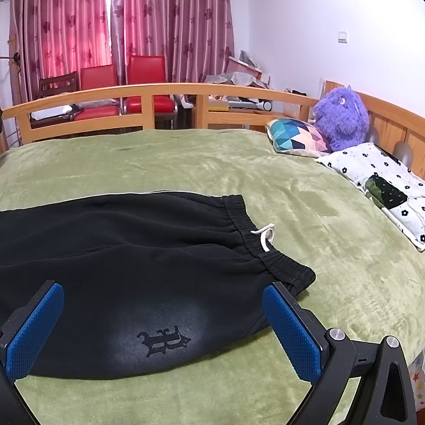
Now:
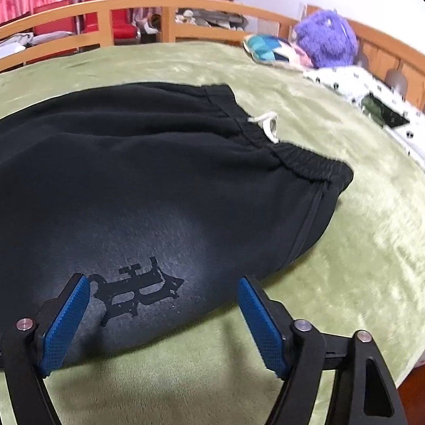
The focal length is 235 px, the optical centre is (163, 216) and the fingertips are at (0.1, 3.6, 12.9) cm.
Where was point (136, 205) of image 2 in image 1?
[171, 297]
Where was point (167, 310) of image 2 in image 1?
[180, 352]
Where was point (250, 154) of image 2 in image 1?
[245, 264]
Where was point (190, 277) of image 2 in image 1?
[194, 338]
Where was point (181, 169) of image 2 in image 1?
[198, 274]
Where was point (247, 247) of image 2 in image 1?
[229, 325]
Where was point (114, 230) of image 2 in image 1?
[157, 310]
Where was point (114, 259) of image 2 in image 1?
[155, 325]
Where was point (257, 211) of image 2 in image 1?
[241, 303]
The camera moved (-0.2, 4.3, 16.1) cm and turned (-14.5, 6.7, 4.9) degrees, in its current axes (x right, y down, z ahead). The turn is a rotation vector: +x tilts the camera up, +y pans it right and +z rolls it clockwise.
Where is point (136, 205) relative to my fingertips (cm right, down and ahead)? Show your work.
In image 1: (171, 297)
Lens distortion: too large to triangulate
Estimated depth ≈ 20.6 cm
Right of the camera = (x - centre x) · depth / focal length = (136 - 163) · 20.6 / 235 = -2.4 cm
Down from the camera = (y - centre y) · depth / focal length = (205 - 216) · 20.6 / 235 = -1.0 cm
From the fingertips = (right, down, depth) - fingertips = (-2.4, -1.0, 20.6) - (0.1, 3.6, 12.9) = (-2.5, -4.6, 7.7) cm
Is that point where the fingertips would close? no
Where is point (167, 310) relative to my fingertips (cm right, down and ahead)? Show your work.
In image 1: (180, 352)
Lens distortion: too large to triangulate
Estimated depth ≈ 15.4 cm
Right of the camera ≈ 0.3 cm
Down from the camera ≈ 6.5 cm
From the fingertips = (right, down, depth) - fingertips = (0.3, 6.5, 15.4) - (0.1, 3.6, 12.9) = (0.2, 2.9, 2.5) cm
Is that point where the fingertips would close? no
